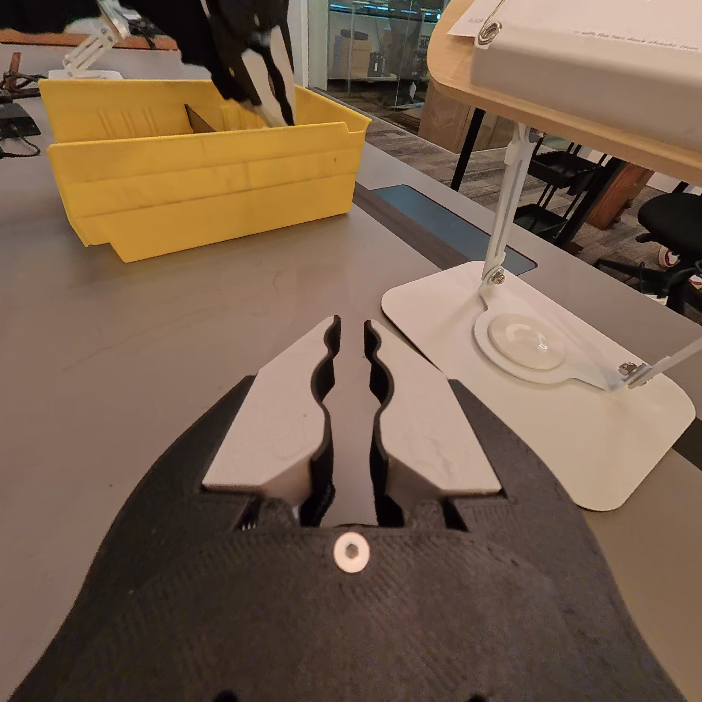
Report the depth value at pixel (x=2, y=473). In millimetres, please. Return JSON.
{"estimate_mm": 162}

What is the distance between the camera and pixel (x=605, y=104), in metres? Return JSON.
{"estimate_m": 0.126}

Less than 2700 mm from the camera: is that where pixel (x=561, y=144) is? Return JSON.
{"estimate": false}

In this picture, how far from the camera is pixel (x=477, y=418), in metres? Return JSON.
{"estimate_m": 0.081}

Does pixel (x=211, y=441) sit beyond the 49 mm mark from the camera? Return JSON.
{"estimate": true}

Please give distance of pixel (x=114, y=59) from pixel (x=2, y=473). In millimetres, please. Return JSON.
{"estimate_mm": 1487}

